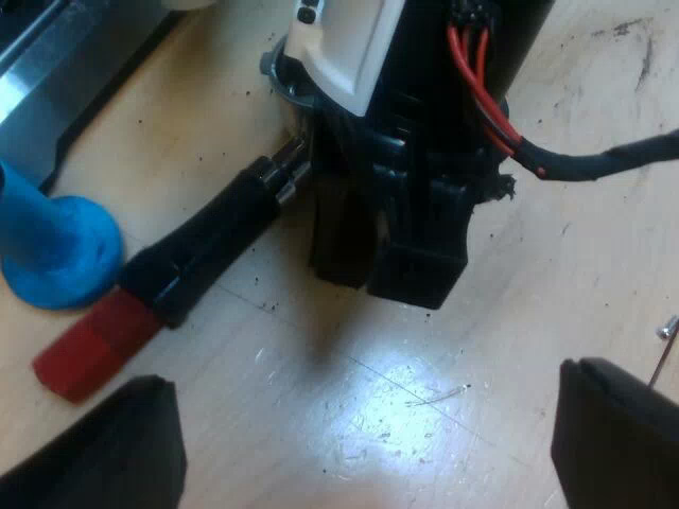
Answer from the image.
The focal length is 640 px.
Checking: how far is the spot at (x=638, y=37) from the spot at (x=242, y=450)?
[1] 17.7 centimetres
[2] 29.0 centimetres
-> [2] 29.0 centimetres
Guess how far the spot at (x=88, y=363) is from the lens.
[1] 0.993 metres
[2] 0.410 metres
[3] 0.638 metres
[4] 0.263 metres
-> [4] 0.263 metres
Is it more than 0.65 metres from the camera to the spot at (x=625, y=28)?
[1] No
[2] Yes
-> [1] No
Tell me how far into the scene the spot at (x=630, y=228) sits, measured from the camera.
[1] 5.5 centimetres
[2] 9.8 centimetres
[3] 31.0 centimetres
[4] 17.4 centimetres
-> [3] 31.0 centimetres
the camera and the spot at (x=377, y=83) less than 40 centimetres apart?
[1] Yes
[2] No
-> [1] Yes
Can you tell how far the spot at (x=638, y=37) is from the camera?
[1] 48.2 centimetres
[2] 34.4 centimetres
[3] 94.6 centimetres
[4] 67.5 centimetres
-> [2] 34.4 centimetres
